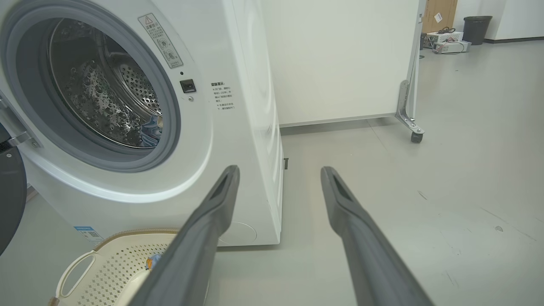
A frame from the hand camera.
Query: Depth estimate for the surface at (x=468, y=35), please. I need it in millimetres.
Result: Around 2349 millimetres.
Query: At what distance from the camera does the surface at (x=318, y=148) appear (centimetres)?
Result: Approximately 102.7 centimetres.
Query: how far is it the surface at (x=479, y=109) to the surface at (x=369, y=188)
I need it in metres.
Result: It's about 0.931 metres.
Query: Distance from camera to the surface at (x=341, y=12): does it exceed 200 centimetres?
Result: No.
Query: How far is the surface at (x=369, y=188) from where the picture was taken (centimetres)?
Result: 75.4 centimetres, roughly.
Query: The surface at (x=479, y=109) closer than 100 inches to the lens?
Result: Yes.
